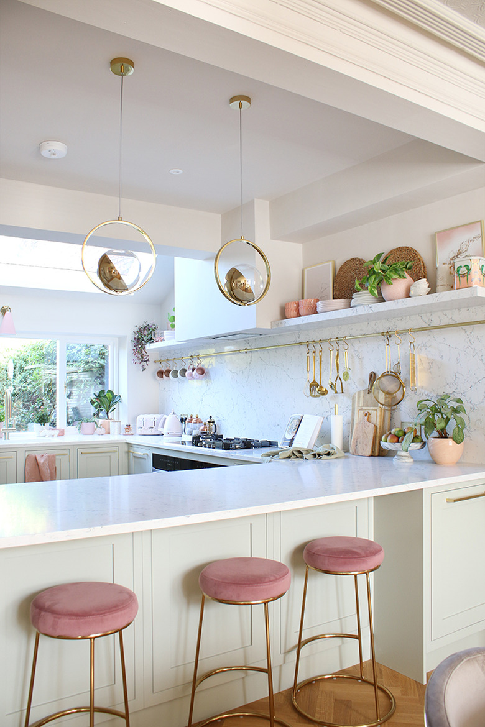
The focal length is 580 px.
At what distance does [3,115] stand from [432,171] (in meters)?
2.02

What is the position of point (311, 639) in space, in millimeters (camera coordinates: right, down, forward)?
(288, 1156, 2430)

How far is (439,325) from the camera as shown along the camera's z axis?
3.11 m

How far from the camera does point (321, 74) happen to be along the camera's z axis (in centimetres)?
184

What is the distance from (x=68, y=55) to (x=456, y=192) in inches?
77.3

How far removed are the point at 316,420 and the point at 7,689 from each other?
91.0 inches

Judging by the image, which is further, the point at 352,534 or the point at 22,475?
the point at 22,475

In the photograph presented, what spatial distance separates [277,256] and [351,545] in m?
2.20

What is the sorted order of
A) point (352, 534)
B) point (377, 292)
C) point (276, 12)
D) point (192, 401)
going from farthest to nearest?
point (192, 401), point (377, 292), point (352, 534), point (276, 12)

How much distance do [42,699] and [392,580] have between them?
1.50m

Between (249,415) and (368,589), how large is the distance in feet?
7.56

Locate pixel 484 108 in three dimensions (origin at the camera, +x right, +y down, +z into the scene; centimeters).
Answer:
(95, -100, 228)

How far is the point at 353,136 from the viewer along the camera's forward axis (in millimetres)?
2861

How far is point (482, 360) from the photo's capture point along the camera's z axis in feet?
9.51

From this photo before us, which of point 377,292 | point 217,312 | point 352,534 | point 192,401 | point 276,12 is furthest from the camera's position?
point 192,401

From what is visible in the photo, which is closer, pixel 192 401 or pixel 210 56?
pixel 210 56

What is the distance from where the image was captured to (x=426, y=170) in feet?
9.40

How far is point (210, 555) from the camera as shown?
222cm

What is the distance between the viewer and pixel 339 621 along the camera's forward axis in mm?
2576

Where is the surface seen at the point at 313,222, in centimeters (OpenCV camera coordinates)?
(43, -86, 352)

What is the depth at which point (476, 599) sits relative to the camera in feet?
8.68

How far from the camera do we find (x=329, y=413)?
3775mm

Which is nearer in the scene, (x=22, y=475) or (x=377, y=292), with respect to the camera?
(x=377, y=292)
